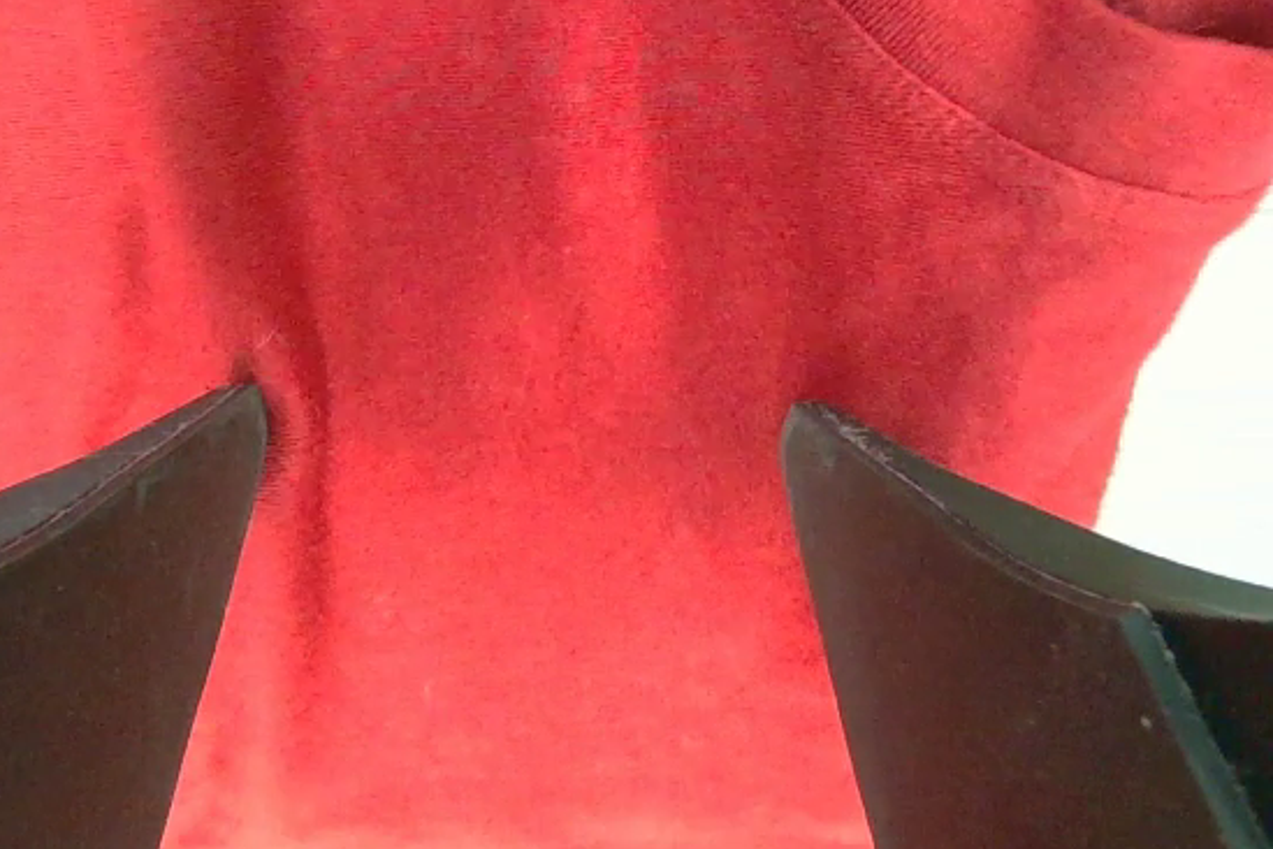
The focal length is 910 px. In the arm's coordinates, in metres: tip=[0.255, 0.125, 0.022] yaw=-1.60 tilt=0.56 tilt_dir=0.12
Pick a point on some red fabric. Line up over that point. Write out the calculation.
Red fabric: at (564, 117)
Going straight down, the gripper lands at: (517, 423)
Error right in the image ≈ 0.007 m
Error up in the image ≈ 0.049 m
Image right, in the arm's axes = (cos(yaw), sin(yaw)) = (cos(-1.60), sin(-1.60)) = (-0.029, -1.000)
Image up, in the arm's axes = (-sin(yaw), cos(yaw)) = (1.000, -0.029)
Move = error right × image right + error up × image up = 0.007 × (-0.029, -1.000) + 0.049 × (1.000, -0.029) = (0.049, -0.008) m
Target = tip + move = (0.255, 0.125) + (0.049, -0.008) = (0.304, 0.117) m
Length of the move = √(0.049² + (-0.008)²) = 0.050 m
Already lined up (within 0.02 m)? 0.050 ≥ 0.02, so no
